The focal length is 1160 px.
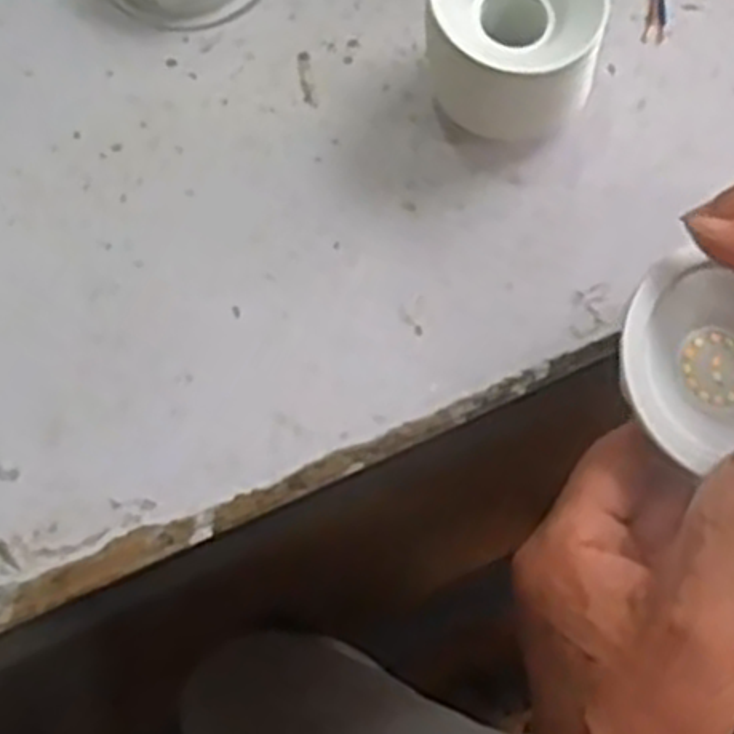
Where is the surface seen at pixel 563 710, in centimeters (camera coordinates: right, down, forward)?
(5.1, 8.9, 30.1)

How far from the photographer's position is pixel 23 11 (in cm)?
44.8

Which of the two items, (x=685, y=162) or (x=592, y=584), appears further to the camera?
(x=685, y=162)

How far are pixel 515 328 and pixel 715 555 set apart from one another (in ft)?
0.386

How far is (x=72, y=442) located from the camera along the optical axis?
397mm

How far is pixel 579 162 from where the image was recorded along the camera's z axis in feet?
1.308

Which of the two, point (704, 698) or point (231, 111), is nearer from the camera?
point (704, 698)

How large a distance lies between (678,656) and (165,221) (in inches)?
9.16

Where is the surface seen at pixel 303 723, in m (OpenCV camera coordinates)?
(-0.030, 0.177, 0.594)

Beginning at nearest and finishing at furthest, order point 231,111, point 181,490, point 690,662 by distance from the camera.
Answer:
point 690,662 < point 181,490 < point 231,111

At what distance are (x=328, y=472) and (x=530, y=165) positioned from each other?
0.127 m

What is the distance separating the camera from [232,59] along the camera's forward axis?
0.434m

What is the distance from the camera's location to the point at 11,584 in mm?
384

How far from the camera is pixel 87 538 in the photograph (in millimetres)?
384

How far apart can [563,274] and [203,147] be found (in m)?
0.138

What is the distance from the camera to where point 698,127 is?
399 mm

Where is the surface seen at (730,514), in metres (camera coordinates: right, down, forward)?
(0.096, 0.039, 0.300)

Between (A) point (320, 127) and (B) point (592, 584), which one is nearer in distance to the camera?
(B) point (592, 584)

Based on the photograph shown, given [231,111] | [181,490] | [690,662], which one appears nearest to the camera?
[690,662]

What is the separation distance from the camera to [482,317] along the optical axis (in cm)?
39.0

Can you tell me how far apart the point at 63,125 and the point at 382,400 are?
0.520 feet

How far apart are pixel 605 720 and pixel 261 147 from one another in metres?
0.232

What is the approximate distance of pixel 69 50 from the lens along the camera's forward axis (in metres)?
0.441
